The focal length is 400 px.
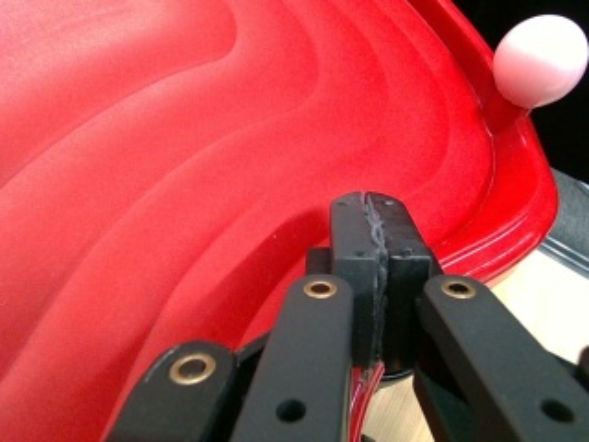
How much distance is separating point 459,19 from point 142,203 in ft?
0.470

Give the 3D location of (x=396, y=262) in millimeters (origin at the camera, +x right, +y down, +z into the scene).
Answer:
(20, 8, 78)

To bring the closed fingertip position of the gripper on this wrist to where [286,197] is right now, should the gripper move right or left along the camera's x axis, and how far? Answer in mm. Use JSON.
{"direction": "left", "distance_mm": 20}

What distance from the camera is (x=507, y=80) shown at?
14.3 centimetres

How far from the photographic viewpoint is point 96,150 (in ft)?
0.302

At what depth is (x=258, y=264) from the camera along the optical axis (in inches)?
3.95

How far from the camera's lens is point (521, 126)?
0.151 m

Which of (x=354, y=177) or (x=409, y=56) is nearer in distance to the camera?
(x=354, y=177)

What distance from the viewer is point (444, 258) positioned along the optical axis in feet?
0.322

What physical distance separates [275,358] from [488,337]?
0.032 metres

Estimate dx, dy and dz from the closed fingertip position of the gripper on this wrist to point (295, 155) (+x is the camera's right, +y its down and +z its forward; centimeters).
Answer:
(-1.8, -2.6, 0.2)

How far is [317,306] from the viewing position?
0.068 meters

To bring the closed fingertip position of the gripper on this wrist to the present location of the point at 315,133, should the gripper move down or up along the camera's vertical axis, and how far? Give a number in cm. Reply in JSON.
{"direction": "up", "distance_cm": 3.4}

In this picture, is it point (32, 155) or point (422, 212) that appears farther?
point (422, 212)

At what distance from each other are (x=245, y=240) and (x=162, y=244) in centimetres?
1.9

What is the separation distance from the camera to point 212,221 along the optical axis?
0.099 meters

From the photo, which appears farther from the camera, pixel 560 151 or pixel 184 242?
pixel 560 151

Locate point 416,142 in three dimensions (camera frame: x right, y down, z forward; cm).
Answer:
(4.4, -2.8, 13.9)

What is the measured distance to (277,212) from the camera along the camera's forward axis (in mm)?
106

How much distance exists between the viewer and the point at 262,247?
10.2 centimetres

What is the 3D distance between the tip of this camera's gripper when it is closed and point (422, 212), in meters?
0.034

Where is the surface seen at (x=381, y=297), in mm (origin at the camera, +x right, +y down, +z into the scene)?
(18, 16, 81)

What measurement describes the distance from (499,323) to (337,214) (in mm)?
43

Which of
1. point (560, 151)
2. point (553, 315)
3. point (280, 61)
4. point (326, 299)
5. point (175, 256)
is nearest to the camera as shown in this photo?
point (326, 299)

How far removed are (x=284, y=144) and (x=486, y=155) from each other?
89 millimetres

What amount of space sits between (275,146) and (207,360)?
0.067 meters

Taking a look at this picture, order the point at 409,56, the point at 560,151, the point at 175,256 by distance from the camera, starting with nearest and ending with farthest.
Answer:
the point at 175,256 → the point at 409,56 → the point at 560,151
